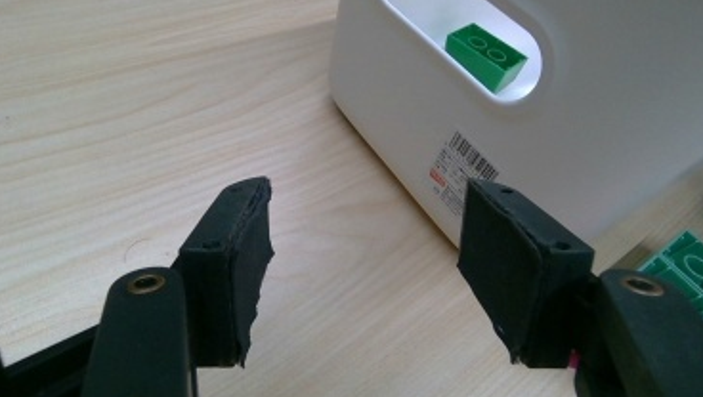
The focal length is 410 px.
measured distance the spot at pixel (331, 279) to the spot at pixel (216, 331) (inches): 5
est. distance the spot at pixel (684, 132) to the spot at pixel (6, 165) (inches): 10
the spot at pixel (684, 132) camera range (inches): 5
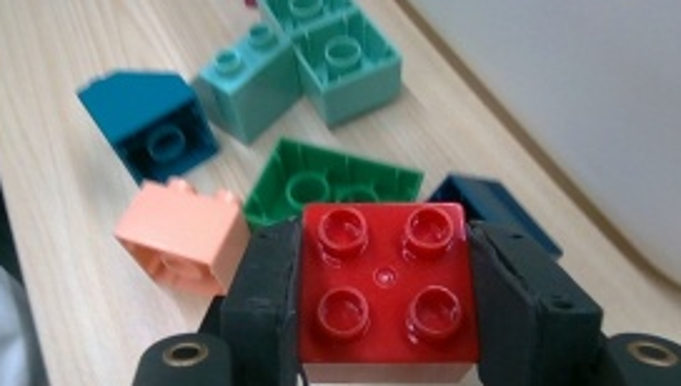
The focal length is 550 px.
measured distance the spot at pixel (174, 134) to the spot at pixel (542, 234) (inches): 5
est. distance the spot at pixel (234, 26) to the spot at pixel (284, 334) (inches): 8
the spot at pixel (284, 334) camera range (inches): 3
